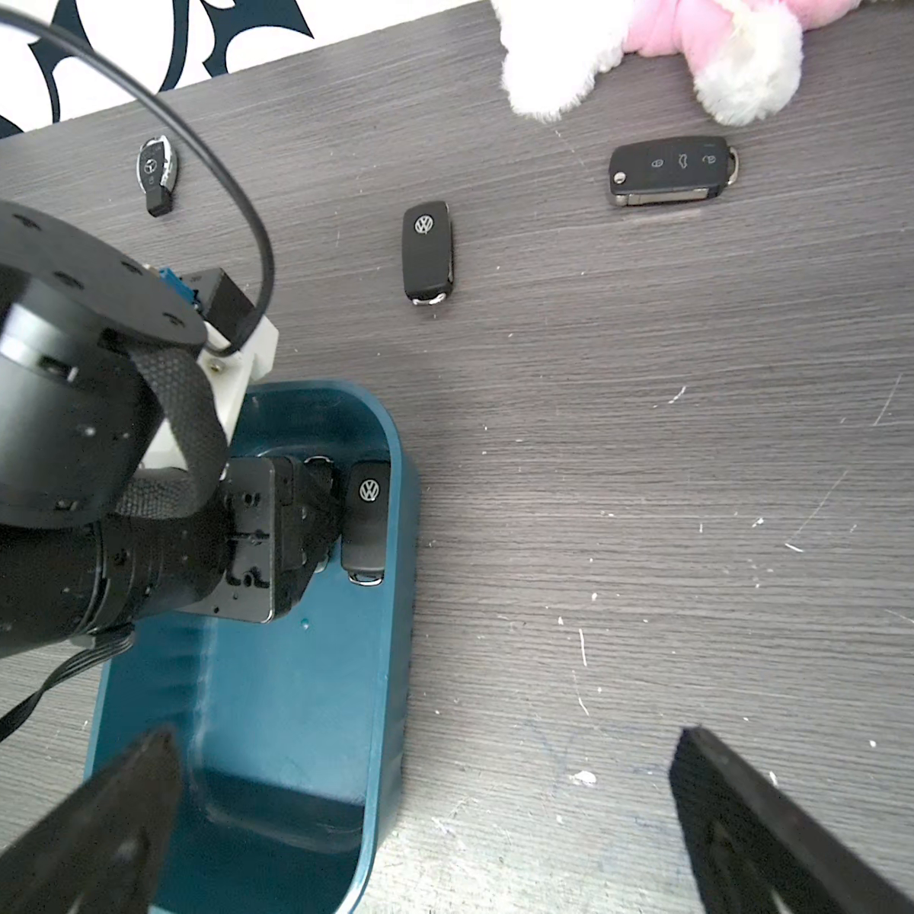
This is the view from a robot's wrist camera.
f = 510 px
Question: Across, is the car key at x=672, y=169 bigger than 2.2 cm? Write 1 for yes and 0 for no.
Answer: 1

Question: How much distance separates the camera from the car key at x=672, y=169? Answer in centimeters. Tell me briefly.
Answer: The camera is 29.9 cm from the car key at x=672, y=169.

